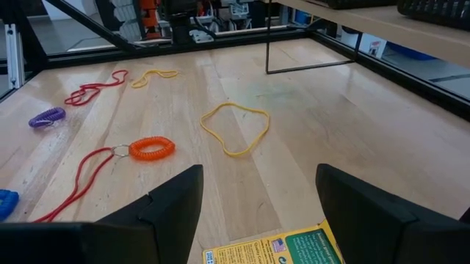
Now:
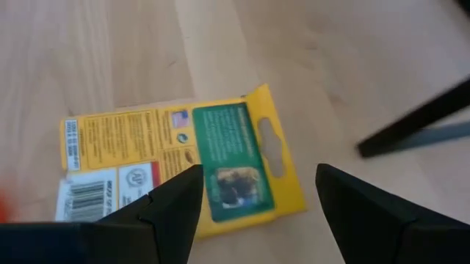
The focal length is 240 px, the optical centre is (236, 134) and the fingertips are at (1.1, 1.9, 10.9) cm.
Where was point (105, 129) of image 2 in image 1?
[230, 257]
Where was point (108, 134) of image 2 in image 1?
[232, 260]
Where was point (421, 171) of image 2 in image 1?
out of view
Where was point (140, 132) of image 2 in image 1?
[253, 257]
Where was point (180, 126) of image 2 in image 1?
[279, 251]
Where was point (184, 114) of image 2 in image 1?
[280, 241]
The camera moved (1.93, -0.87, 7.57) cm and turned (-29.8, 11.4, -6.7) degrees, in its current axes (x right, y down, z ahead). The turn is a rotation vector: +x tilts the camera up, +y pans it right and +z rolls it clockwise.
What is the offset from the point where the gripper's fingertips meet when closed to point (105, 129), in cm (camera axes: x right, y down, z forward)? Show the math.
Same point in image 1: (230, 257)
Lens distortion: small
With the camera's turn undone = (230, 257) rotated by (29.8, -11.4, 6.7) degrees = (178, 120)
Parallax in x = 178 - 105 = 73 px
Pixels from centre = 178 - 236 = -58 px
Depth = (focal length · move right - pixels from centre · move ahead) / parallax = (240 · 1.93 - (-58) · 7.57) / 73 = (463.2 - (-439.06)) / 73 = 902.26 / 73 = 12.4 cm
Right of the camera = (x - centre x) · depth / focal length = (105 - 236) · 12.4 / 240 = -6.8 cm
Down from the camera = (y - centre y) · depth / focal length = (129 - 134) · 12.4 / 240 = -0.3 cm
Offset = (right, down, depth) - fingertips = (-6.8, -0.3, 12.4) - (1.1, 1.9, 10.9) = (-7.9, -2.2, 1.5) cm
Is that point where the fingertips would close? no
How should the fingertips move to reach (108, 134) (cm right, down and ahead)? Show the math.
Same point in image 1: (232, 260)
Lens distortion: small
With the camera's turn undone = (232, 260) rotated by (29.8, -11.4, 6.7) degrees = (179, 123)
Parallax in x = 179 - 108 = 71 px
Pixels from centre = 179 - 236 = -57 px
Depth = (focal length · move right - pixels from centre · move ahead) / parallax = (240 · 1.93 - (-57) · 7.57) / 71 = (463.2 - (-431.49)) / 71 = 894.69 / 71 = 12.6 cm
Right of the camera = (x - centre x) · depth / focal length = (108 - 236) · 12.6 / 240 = -6.7 cm
Down from the camera = (y - centre y) · depth / focal length = (134 - 134) · 12.6 / 240 = 0.0 cm
Offset = (right, down, depth) - fingertips = (-6.7, 0.0, 12.6) - (1.1, 1.9, 10.9) = (-7.8, -1.9, 1.7) cm
Is that point where the fingertips would close? no
